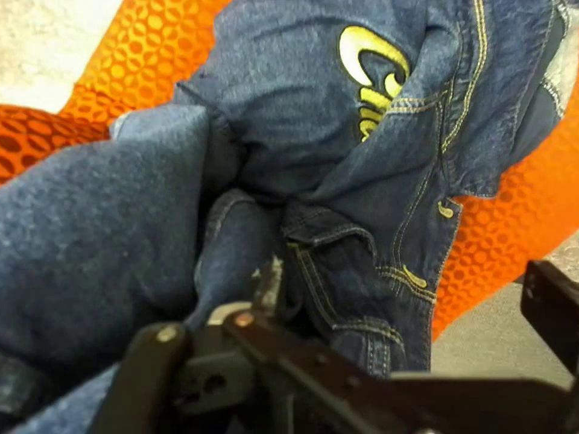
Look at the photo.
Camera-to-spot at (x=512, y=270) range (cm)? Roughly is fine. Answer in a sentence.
Its depth is about 46cm.
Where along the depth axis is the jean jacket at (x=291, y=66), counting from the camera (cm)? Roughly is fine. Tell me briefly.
30cm from the camera.
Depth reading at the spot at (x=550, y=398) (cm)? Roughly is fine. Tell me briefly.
Roughly 9cm from the viewpoint.
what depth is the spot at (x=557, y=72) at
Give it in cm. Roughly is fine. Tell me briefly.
Roughly 35cm.
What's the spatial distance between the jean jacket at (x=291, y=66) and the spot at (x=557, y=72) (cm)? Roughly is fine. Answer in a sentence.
My estimate is 22cm.
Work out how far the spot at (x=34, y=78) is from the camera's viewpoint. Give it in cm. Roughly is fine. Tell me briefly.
Estimated at 98cm.
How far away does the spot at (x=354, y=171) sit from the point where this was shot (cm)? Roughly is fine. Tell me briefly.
Around 33cm.
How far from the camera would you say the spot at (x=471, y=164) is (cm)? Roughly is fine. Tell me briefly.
Estimated at 37cm.
